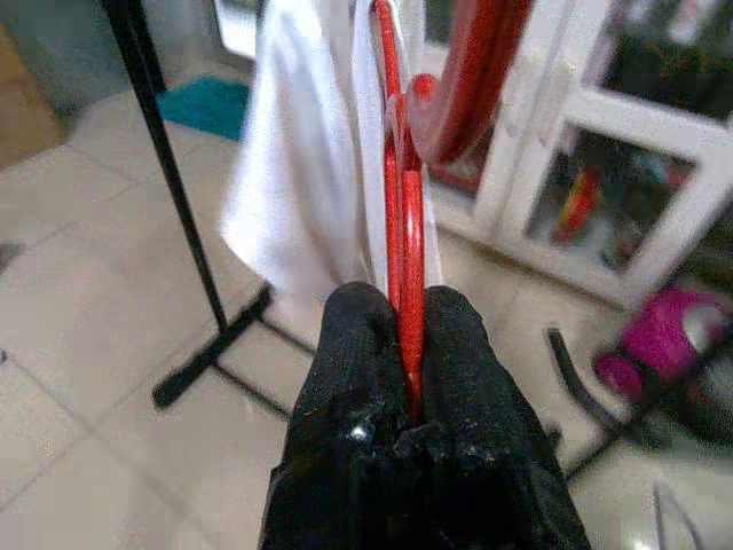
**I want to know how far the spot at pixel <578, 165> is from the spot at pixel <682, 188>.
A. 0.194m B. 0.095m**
A.

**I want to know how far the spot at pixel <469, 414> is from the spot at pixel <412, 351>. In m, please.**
0.015m

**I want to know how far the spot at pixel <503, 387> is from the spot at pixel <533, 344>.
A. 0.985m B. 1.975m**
A.

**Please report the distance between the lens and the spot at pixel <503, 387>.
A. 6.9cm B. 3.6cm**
A.

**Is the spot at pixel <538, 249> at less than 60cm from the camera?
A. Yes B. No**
B.

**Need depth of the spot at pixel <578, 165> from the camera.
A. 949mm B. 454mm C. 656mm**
A.

